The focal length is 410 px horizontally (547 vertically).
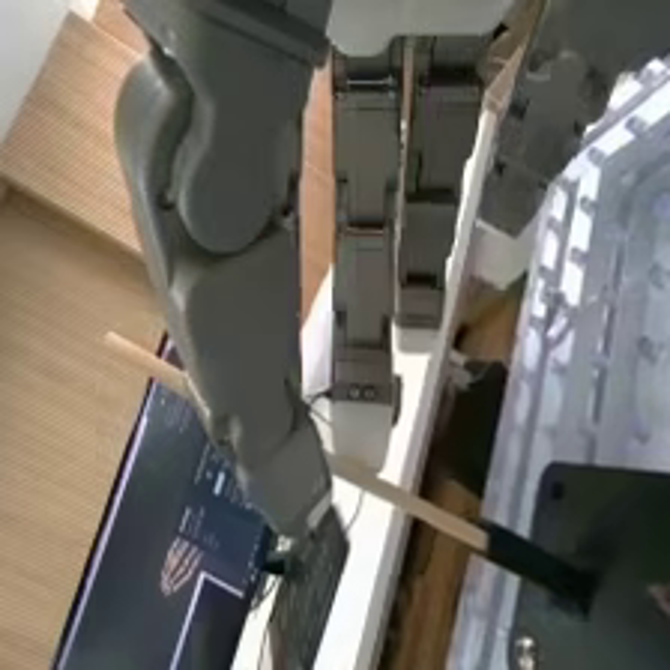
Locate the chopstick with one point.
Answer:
(435, 515)

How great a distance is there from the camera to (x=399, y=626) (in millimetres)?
1845

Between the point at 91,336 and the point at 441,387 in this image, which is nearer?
the point at 441,387

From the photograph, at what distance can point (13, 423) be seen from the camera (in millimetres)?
2184

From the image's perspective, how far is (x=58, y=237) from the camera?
234.1cm

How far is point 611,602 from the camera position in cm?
13.6

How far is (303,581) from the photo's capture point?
731mm

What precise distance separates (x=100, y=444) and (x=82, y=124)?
1.36m

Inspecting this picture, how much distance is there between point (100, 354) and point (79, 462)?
0.46 metres

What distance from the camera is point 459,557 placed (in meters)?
1.58

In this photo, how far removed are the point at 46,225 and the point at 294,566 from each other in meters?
2.34

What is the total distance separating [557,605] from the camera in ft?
0.51

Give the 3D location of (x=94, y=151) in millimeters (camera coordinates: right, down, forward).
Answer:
(-1374, -771, 2280)

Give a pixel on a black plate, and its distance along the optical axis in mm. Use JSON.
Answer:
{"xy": [629, 515], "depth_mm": 140}

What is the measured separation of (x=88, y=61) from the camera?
2324 mm

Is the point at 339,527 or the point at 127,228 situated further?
the point at 127,228

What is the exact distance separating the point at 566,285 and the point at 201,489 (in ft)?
2.48

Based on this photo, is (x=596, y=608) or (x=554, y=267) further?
(x=554, y=267)

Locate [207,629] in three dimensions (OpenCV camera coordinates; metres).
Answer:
(-0.255, 0.433, 0.788)
